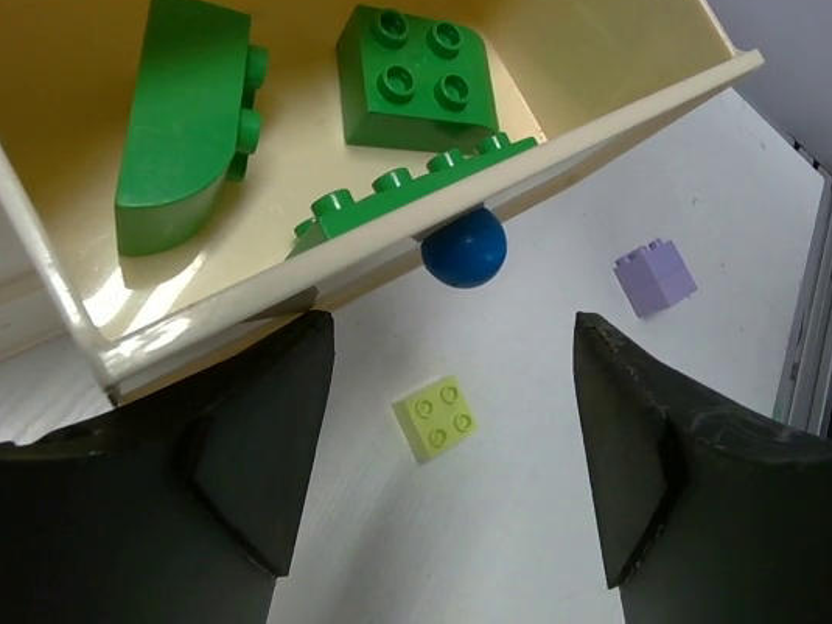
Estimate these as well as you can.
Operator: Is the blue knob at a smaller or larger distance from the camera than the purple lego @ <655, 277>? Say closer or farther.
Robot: closer
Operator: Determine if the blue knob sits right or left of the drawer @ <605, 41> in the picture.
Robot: left
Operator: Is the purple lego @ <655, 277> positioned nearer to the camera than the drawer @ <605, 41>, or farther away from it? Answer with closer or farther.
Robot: farther
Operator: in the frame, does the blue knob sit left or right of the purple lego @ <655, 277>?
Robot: left
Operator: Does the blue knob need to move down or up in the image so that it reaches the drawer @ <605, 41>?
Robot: up
